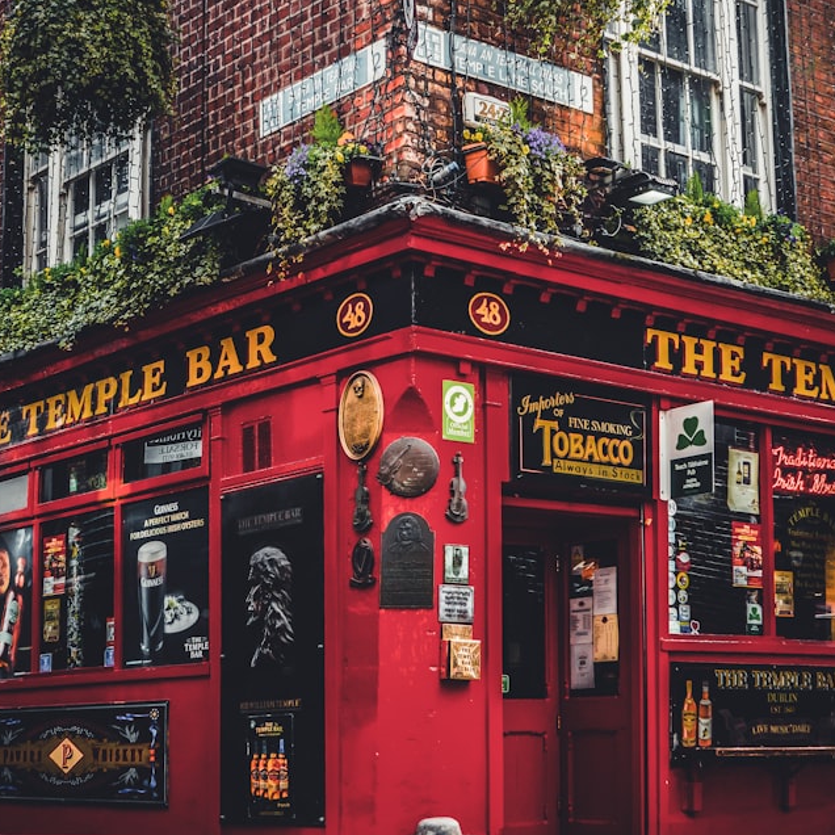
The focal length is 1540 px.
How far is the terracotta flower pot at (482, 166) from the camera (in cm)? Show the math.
Opposite edges: (479, 142), (479, 184)
True size: about 27.4 cm
Size in the image = 184 - 142 = 42 px
Depth = focal length * true size / size in the image = 1540 * 27.4 / 42 = 1004.7 cm
